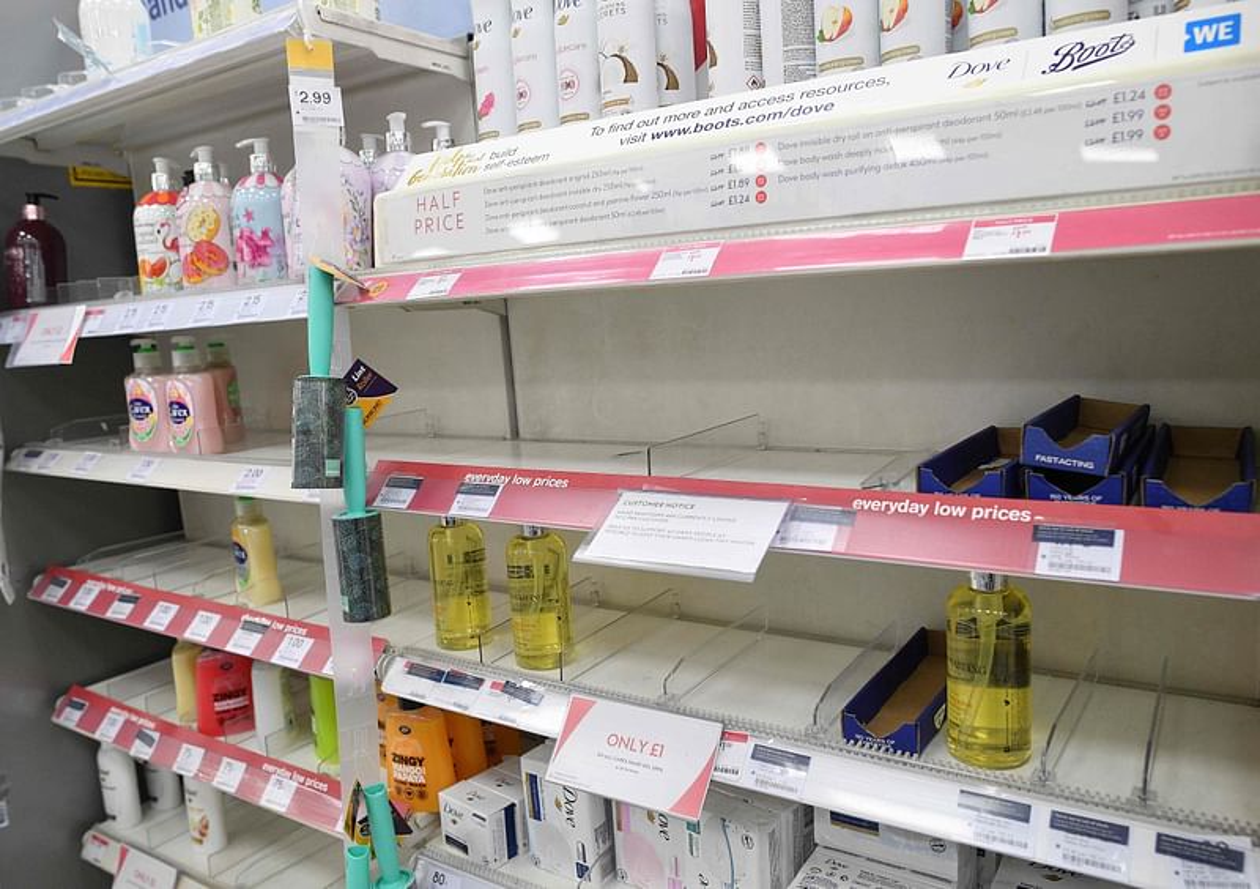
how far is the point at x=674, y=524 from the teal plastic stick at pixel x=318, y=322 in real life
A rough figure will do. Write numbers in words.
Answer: Forty-five centimetres.
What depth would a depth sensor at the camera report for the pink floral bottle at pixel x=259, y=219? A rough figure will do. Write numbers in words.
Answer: One hundred fifty-nine centimetres.
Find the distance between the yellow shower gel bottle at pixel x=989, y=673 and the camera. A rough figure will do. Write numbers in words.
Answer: One hundred fifteen centimetres.
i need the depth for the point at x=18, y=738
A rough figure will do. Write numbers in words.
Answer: Two hundred nine centimetres.
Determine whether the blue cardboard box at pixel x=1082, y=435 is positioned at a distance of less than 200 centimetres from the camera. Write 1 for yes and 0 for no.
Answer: 1
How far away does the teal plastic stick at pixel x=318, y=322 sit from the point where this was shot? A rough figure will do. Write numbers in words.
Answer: One hundred thirty-seven centimetres.
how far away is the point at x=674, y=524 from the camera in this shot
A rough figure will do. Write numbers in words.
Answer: One hundred twenty-two centimetres.
